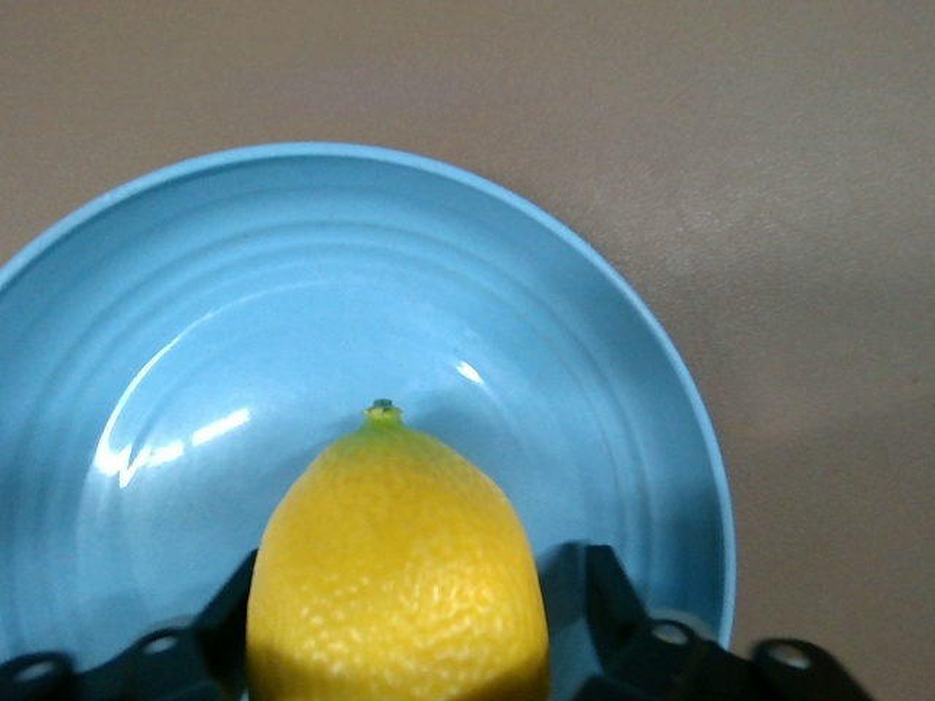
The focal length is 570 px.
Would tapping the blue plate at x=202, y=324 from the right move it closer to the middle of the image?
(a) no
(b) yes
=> a
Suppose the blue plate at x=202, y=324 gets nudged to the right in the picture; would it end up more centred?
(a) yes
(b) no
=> a
